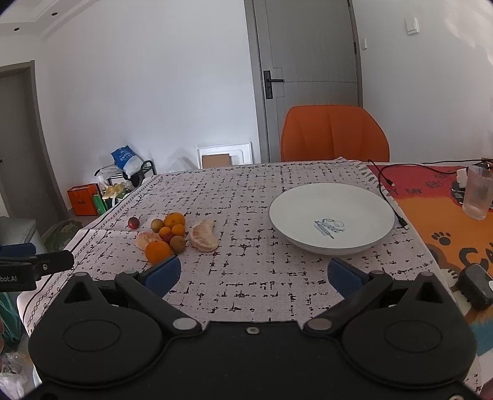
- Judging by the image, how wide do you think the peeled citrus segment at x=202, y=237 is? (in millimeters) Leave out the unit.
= 39
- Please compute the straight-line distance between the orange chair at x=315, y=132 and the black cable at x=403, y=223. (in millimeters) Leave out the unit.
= 635
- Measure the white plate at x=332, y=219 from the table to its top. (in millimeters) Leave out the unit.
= 38
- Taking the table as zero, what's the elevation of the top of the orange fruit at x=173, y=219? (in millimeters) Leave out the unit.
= 26
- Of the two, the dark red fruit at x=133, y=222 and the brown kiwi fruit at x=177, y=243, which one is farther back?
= dark red fruit
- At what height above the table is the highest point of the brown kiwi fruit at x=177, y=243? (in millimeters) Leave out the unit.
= 19
